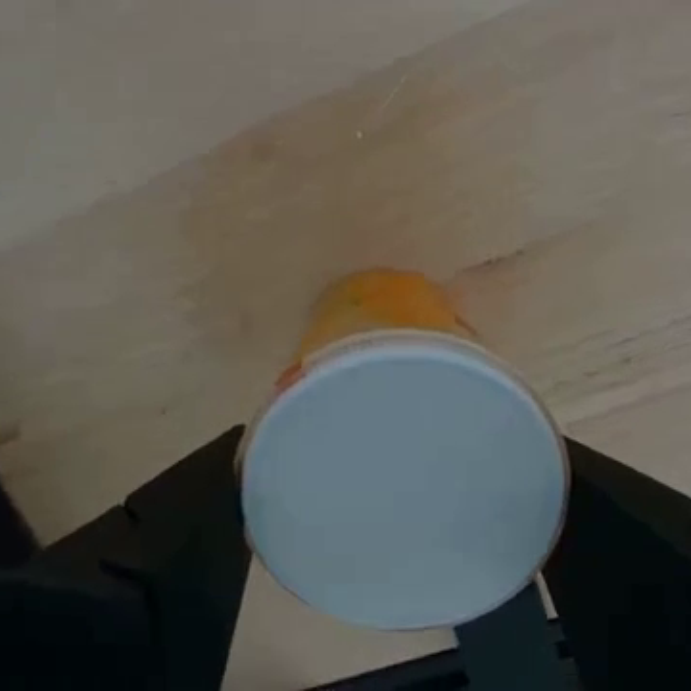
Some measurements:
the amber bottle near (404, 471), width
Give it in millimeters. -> 40
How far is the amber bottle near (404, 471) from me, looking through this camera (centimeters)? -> 7.5
